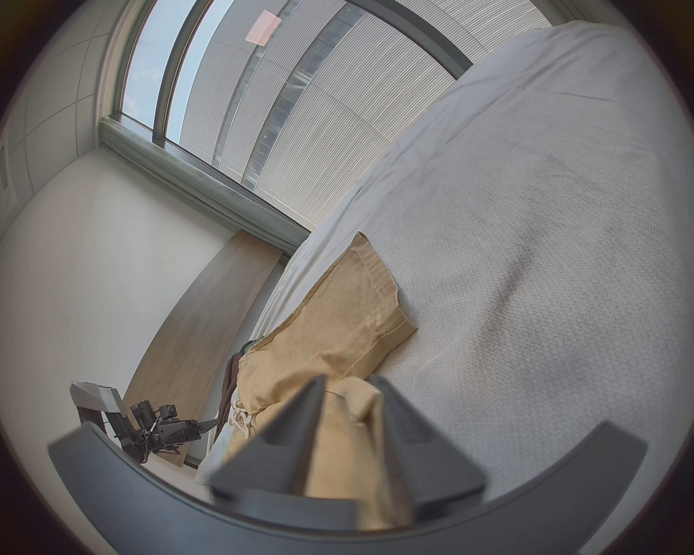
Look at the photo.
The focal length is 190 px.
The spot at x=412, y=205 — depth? ~23.6 cm.
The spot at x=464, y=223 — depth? ~13.7 cm.
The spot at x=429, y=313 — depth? ~12.3 cm.
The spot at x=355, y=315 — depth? ~19.9 cm.
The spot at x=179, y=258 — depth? ~97.7 cm.
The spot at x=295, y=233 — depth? ~130.4 cm.
